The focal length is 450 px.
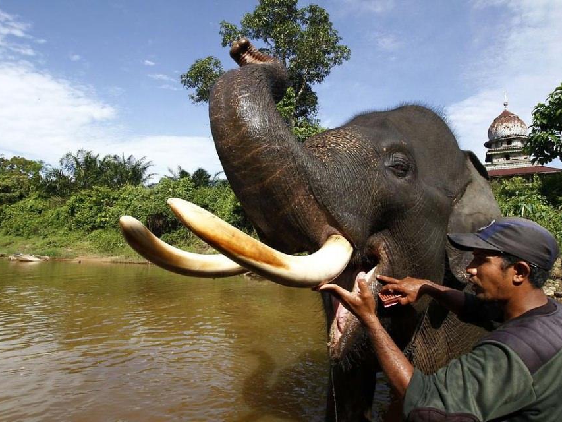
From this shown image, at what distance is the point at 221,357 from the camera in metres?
4.95

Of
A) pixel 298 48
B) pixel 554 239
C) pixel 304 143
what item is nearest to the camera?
pixel 554 239

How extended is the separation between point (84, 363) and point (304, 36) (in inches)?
621

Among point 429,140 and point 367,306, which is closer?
point 367,306

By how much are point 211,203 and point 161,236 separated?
2.83 meters

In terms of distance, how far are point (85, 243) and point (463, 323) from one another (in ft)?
75.8

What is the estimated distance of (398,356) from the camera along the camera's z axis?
122 centimetres

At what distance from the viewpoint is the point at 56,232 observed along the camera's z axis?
25.1 metres

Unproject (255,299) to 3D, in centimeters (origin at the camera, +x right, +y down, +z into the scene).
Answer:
(-50, 176, 895)

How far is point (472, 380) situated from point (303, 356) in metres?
4.10

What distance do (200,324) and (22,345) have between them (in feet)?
7.45

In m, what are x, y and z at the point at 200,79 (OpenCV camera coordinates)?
(-3.35, -5.48, 18.81)

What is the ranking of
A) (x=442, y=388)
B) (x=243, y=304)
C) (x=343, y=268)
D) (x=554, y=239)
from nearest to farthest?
(x=442, y=388)
(x=554, y=239)
(x=343, y=268)
(x=243, y=304)

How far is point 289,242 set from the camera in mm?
1848

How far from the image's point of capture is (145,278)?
12.8 meters

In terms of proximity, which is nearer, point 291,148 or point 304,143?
point 291,148

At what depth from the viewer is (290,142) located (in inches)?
70.9

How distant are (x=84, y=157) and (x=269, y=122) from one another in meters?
29.2

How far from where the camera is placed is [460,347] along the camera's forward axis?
253 centimetres

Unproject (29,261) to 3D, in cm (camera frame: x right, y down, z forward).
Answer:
(-1076, 216, 1946)

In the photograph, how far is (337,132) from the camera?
2.24 meters

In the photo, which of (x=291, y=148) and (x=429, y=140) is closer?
(x=291, y=148)

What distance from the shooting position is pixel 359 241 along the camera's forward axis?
1.91 meters
